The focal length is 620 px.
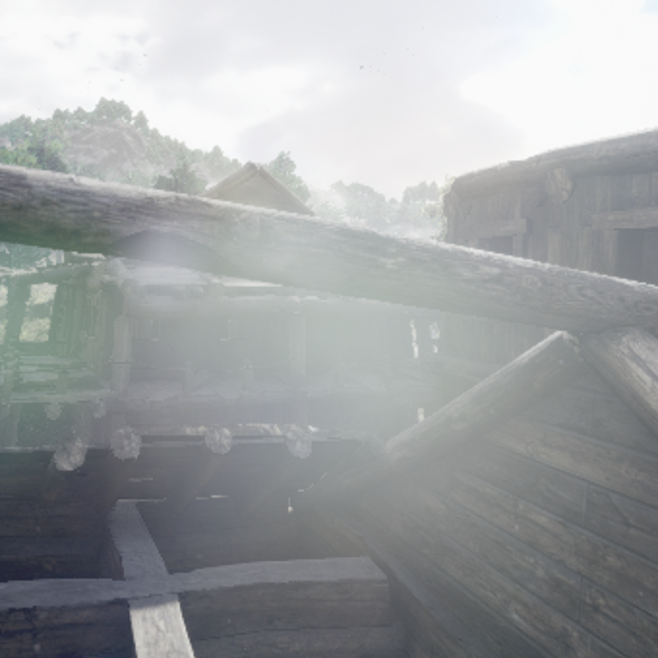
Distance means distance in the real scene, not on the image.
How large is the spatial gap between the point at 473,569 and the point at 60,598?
3.34 metres

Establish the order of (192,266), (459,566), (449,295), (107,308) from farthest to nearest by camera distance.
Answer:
(107,308), (459,566), (449,295), (192,266)

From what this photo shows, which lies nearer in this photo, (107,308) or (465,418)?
(465,418)

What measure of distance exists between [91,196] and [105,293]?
1343 cm

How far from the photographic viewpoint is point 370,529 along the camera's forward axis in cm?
725

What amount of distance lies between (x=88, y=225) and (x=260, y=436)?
3.66 m

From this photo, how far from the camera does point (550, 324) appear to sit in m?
4.43

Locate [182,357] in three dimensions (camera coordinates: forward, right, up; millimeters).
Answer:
(17144, -4092, -683)

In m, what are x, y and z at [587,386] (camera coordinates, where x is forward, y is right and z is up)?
(4.75, 1.78, -0.34)

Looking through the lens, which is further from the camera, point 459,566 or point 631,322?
point 459,566

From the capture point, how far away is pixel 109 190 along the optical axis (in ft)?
11.0

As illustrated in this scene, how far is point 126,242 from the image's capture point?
350cm

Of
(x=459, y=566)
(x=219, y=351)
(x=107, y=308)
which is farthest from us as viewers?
(x=219, y=351)

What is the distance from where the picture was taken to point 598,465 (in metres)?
4.64

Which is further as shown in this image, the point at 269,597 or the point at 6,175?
the point at 269,597

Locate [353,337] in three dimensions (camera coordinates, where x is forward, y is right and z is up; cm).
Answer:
(2280, 74, -14)

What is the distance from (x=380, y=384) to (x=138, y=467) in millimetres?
11727

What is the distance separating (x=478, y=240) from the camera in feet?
31.4

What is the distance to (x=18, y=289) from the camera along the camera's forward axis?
63.2 feet

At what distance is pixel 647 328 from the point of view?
4.60 metres

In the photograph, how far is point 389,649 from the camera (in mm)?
6320

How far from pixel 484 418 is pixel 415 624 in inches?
79.7

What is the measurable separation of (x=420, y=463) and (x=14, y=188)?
180 inches
